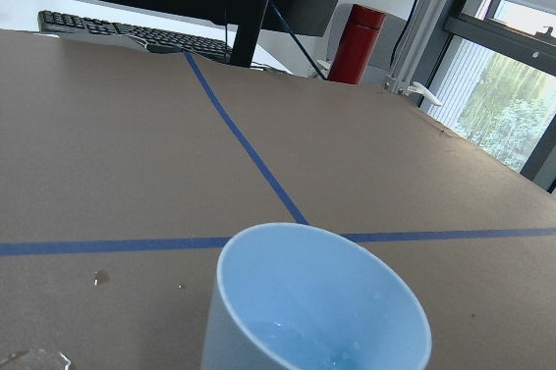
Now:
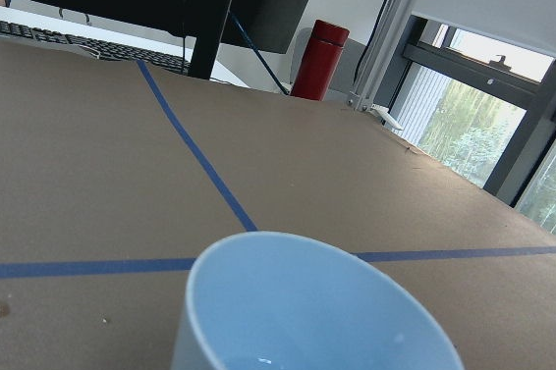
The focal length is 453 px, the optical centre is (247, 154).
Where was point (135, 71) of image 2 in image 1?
[183, 64]
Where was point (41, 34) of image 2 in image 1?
[91, 24]
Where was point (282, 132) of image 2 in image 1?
[320, 119]
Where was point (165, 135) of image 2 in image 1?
[215, 126]
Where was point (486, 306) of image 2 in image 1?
[507, 281]
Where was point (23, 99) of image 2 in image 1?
[91, 96]
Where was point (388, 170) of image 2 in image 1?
[421, 153]
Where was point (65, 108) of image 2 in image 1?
[127, 103]
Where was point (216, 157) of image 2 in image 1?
[261, 145]
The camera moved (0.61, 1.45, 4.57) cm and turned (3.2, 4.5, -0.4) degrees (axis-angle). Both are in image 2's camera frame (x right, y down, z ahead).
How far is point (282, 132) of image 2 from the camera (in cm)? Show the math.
Match in image 1: (320, 119)
Lens distortion: small
Without the rotation = (320, 119) rotated by (-3.2, -4.5, 0.4) degrees = (284, 145)
Parallax in y = 145 - 132 = 13 px
Pixels from centre = 145 - 154 = -9 px
Depth = (focal length * move down - pixels from centre * move ahead) / parallax = (453 * 1.45 - (-9) * 4.57) / 13 = (656.85 - (-41.13)) / 13 = 697.98 / 13 = 53.7 cm
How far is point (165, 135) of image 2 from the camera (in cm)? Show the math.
Match in image 1: (215, 126)
Lens distortion: small
Without the rotation = (215, 126) rotated by (-3.2, -4.5, 0.4) degrees = (179, 151)
Parallax in y = 151 - 135 = 16 px
Pixels from centre = 151 - 154 = -3 px
Depth = (focal length * move down - pixels from centre * move ahead) / parallax = (453 * 1.45 - (-3) * 4.57) / 16 = (656.85 - (-13.71)) / 16 = 670.56 / 16 = 41.9 cm
